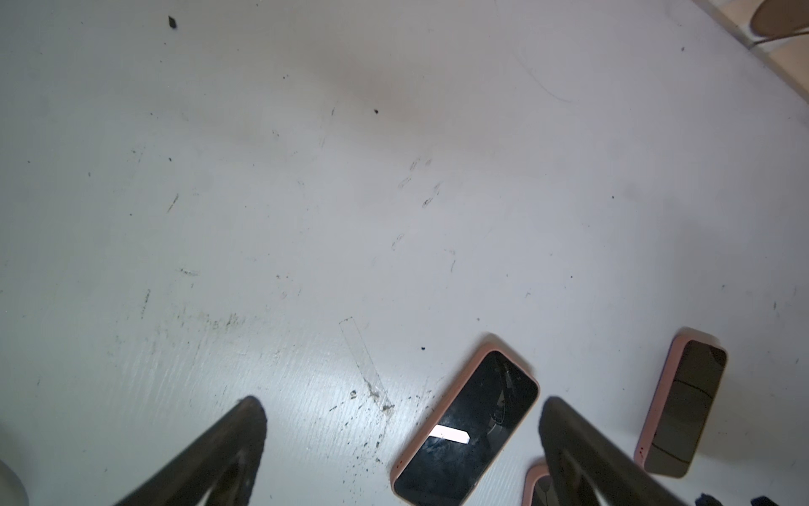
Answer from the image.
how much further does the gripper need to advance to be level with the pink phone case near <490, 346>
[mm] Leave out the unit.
130

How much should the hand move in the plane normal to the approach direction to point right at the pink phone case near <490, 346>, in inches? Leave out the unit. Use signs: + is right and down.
3.2, 3.8

